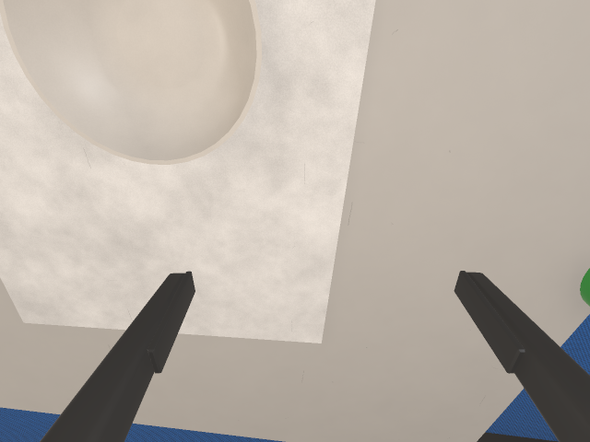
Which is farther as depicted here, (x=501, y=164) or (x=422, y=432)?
(x=422, y=432)

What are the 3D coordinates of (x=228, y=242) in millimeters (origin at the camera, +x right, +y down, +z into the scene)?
(-62, 20, 294)

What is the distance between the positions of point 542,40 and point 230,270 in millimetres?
299

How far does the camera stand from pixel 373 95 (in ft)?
0.752

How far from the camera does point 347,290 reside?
0.322 meters

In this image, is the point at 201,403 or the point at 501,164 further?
the point at 201,403

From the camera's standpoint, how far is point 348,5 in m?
0.201

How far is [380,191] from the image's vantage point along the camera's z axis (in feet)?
0.874

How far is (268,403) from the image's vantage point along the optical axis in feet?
1.396

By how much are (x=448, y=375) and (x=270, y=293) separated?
247mm

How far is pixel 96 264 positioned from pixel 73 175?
0.094m

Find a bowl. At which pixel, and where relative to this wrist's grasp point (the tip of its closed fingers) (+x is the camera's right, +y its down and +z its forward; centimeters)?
(141, 70), offset (-11.7, -12.7, 10.1)

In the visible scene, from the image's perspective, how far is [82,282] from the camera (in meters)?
0.324

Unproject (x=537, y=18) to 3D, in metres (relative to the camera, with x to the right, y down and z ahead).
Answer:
(0.156, -0.130, 0.204)

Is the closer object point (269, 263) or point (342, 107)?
point (342, 107)

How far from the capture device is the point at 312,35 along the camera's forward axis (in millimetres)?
209

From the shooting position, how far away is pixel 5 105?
0.781 feet

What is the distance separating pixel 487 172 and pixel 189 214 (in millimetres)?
251
